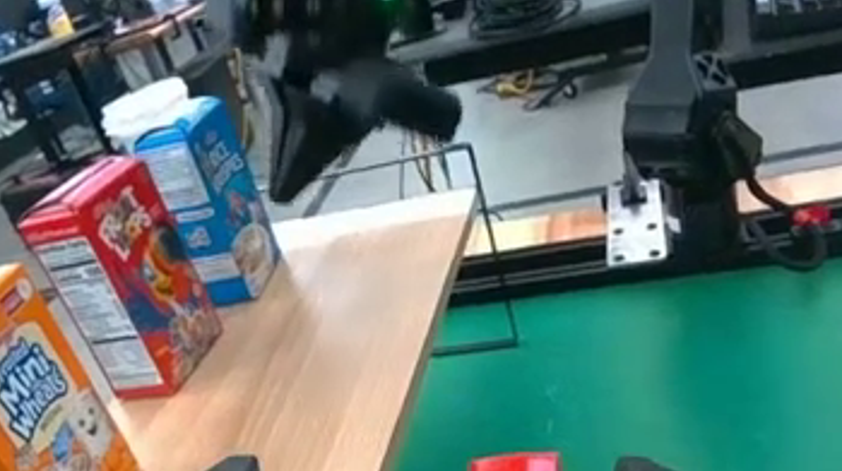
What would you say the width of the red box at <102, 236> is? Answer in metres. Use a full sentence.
The true width of the red box at <102, 236> is 0.078 metres.

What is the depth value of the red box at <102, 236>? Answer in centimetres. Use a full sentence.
The camera is separated from the red box at <102, 236> by 41.3 centimetres.

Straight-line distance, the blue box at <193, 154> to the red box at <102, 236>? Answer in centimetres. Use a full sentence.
Measured in 3D, the distance from the blue box at <193, 154> to the red box at <102, 236> is 10.2 centimetres.

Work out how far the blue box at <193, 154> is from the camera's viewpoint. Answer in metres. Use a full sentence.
Measured from the camera, the blue box at <193, 154> is 0.487 metres away.

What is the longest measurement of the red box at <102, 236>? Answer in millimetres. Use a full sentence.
The object referred to as the red box at <102, 236> is roughly 129 millimetres long.

